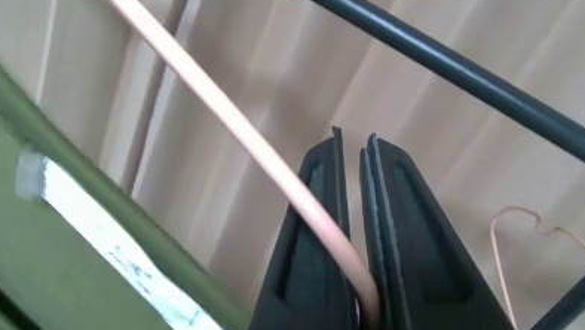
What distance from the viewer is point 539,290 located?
690 millimetres

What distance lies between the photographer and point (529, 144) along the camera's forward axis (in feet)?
1.931

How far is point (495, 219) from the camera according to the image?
0.650m

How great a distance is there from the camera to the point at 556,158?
23.00 inches

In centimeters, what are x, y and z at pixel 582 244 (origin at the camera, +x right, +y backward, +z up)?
(39.4, -63.5, -10.8)

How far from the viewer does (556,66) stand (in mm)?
526

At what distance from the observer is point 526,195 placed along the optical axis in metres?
0.622

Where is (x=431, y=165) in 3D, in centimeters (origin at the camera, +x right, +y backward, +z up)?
(18.7, -64.5, -0.1)

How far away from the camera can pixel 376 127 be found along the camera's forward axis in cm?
64.1

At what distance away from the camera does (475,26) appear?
0.531 metres

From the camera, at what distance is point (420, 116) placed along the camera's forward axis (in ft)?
2.000
